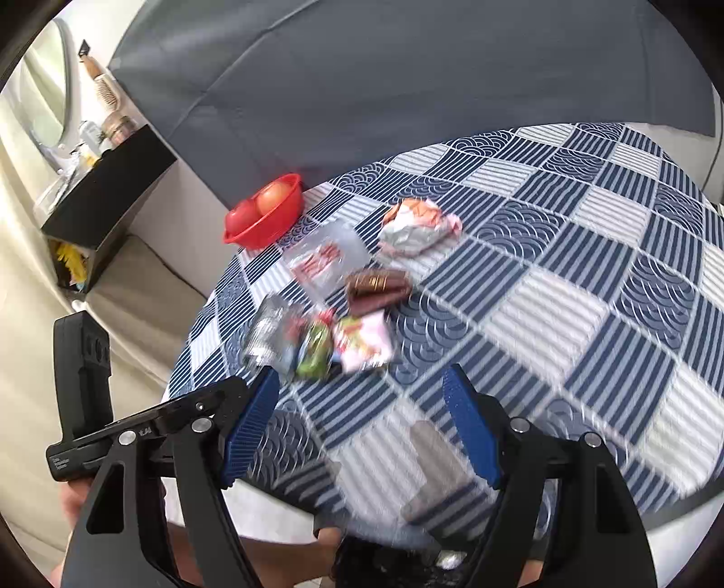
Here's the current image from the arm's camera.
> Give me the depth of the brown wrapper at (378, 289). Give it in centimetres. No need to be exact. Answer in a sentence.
The range from the camera to the brown wrapper at (378, 289) is 25 cm.
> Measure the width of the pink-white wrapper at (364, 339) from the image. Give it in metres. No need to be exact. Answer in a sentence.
The width across the pink-white wrapper at (364, 339) works out to 0.05 m.
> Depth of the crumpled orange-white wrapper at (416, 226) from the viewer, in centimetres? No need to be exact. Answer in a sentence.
In camera coordinates, the crumpled orange-white wrapper at (416, 226) has a depth of 27 cm.
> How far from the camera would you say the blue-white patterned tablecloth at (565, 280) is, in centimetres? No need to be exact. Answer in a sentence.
Seen from the camera, the blue-white patterned tablecloth at (565, 280) lies at a depth of 20 cm.
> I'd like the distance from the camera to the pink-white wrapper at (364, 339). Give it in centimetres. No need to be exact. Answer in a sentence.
The pink-white wrapper at (364, 339) appears at a camera distance of 24 cm.
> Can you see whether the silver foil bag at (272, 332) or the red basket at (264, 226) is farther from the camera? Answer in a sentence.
Of the two, the silver foil bag at (272, 332) and the red basket at (264, 226), the farther is the red basket.
